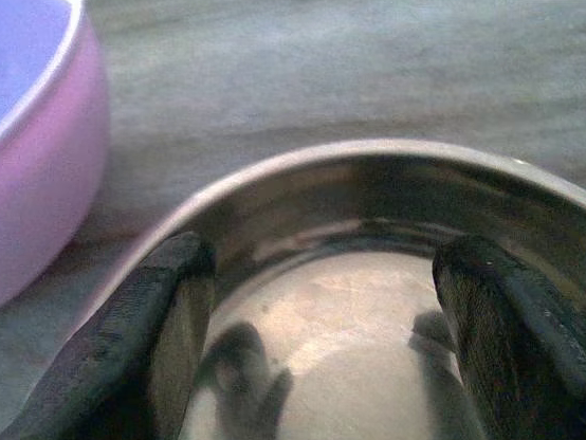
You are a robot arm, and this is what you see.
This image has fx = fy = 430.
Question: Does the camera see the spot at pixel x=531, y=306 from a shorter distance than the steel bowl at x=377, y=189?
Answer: yep

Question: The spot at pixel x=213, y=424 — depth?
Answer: Roughly 9.7 centimeters from the viewpoint.

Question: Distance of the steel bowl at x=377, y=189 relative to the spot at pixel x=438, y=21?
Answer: About 9.1 centimeters, straight-line.

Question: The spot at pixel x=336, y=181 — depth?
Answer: It's about 12.2 centimeters away.

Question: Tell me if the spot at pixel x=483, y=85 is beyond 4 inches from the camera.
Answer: yep

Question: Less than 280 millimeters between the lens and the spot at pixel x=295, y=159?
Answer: yep

